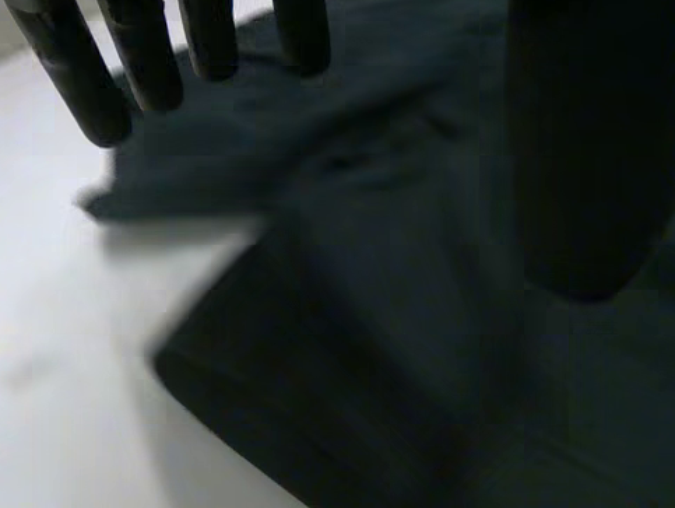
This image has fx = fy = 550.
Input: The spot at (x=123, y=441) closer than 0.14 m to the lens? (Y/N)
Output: N
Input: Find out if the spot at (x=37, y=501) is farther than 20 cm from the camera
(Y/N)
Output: Y
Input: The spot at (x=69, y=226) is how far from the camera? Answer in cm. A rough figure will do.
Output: Approximately 40 cm
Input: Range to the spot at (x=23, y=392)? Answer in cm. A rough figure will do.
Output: Approximately 31 cm
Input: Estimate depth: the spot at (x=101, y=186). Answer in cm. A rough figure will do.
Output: Approximately 42 cm
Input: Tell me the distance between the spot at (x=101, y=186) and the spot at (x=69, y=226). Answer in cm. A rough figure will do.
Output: Approximately 4 cm
